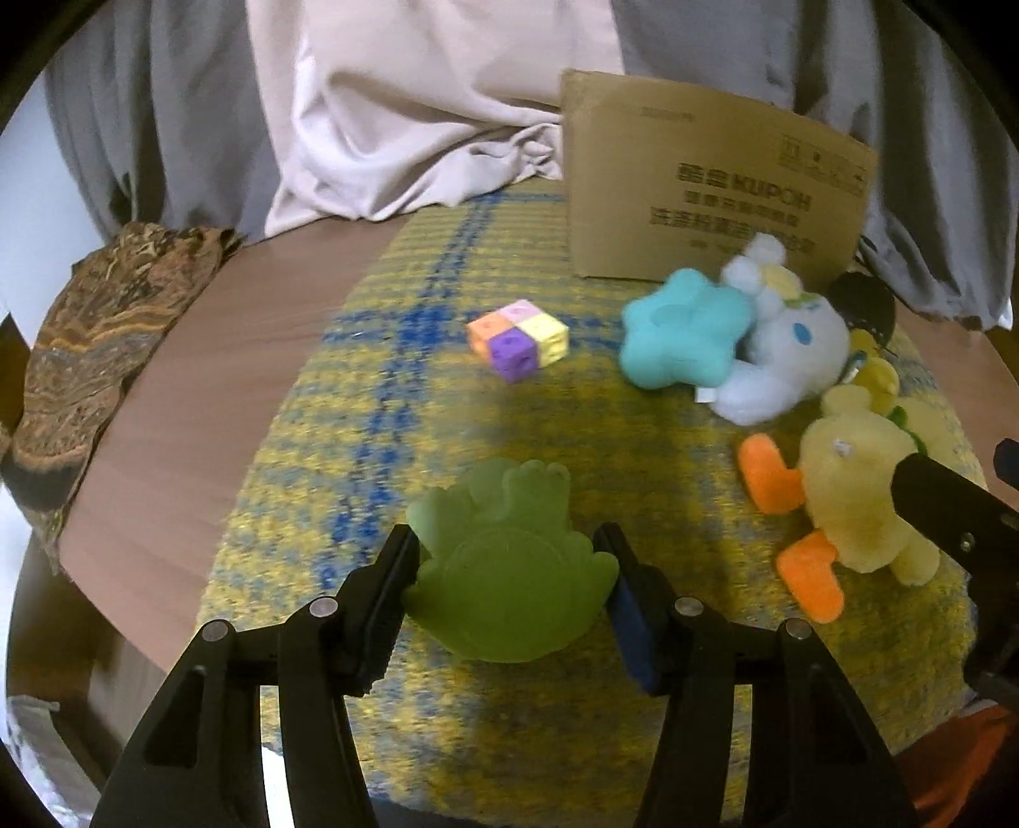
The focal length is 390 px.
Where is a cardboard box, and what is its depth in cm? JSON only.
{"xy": [677, 174], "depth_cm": 18.7}
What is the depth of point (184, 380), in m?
0.259
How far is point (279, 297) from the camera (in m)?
0.319
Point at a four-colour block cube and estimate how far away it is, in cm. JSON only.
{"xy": [518, 337], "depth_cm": 20.2}
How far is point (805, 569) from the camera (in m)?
0.113
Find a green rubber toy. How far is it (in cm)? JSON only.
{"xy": [511, 585], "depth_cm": 9.3}
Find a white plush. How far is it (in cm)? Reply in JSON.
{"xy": [797, 343], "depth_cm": 15.0}
